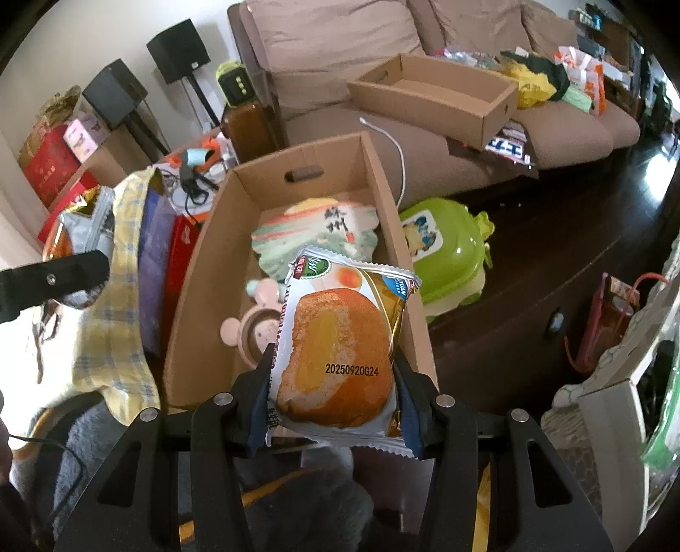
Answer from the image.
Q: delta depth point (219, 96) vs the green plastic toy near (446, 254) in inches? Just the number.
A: 16.6
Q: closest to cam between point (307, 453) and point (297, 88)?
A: point (307, 453)
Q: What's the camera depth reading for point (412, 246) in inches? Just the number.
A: 18.2
